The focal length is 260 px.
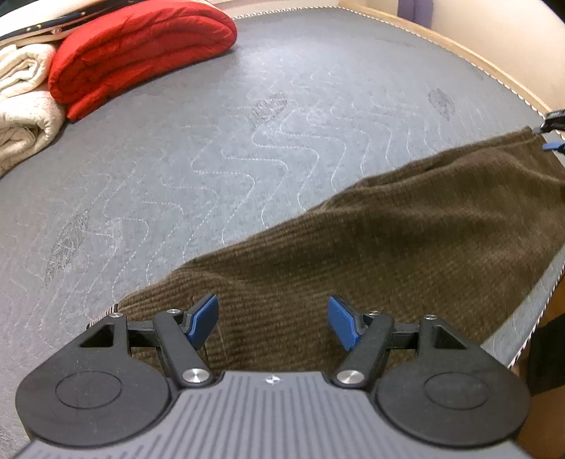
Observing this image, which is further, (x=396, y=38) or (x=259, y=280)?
(x=396, y=38)

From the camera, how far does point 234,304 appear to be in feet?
0.781

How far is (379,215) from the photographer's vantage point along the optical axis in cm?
26.2

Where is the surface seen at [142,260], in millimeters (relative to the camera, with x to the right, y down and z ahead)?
(-165, 27, 297)

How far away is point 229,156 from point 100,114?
0.495m

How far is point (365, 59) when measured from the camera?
58.3 centimetres

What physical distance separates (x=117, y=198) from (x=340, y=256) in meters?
0.341

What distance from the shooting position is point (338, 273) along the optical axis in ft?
0.830

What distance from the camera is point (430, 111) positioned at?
435mm

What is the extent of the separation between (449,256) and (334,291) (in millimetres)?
145

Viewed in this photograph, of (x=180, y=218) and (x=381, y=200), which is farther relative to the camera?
(x=180, y=218)

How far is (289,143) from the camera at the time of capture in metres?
0.387

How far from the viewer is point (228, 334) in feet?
0.733

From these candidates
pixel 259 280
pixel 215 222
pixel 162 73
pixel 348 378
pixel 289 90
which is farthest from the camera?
pixel 162 73

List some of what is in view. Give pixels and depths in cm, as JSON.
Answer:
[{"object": "folded red blanket", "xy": [141, 49], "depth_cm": 50.6}, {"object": "grey mattress", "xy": [212, 148], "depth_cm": 39.6}]

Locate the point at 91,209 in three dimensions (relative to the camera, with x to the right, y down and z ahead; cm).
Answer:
(-30.2, -4.7, 35.3)

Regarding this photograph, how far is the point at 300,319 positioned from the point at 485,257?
0.240 m

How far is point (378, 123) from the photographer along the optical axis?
409 mm
